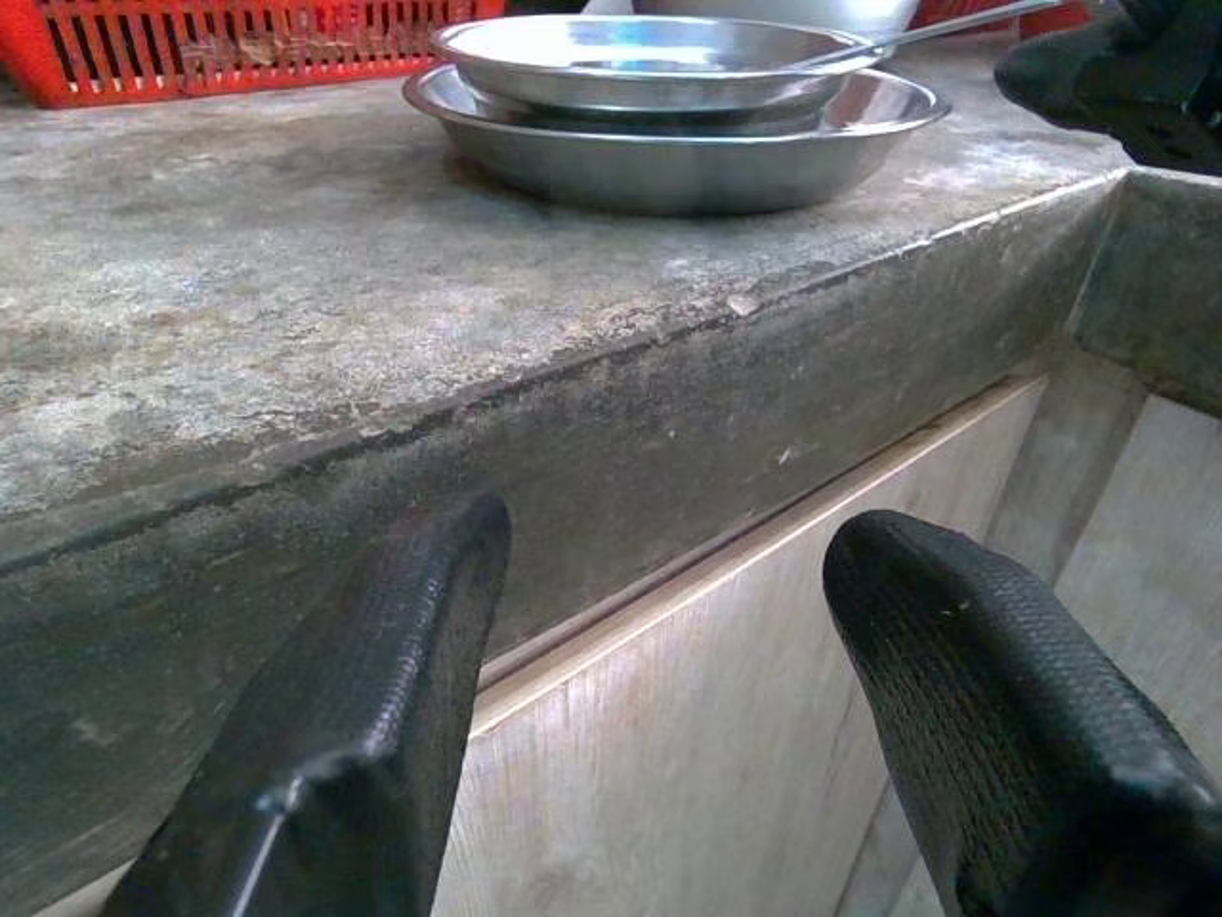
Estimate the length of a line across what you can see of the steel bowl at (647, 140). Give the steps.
Physical size ≈ 14.1 cm
Endpoints: (450, 138), (893, 144)
Size in pixels = √((893 − 450)² + (144 − 138)²) = 443 px
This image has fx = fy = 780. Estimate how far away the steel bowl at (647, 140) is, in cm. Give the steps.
Distance = focal length × physical size ÷ size in pixels = 780 × 14.1 ÷ 443 = 24.8 cm
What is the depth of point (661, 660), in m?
0.246
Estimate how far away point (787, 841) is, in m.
0.457
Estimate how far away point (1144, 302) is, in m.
0.322
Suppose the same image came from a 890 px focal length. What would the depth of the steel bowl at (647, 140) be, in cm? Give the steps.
Distance = focal length × physical size ÷ size in pixels = 890 × 14.1 ÷ 443 = 28.3 cm
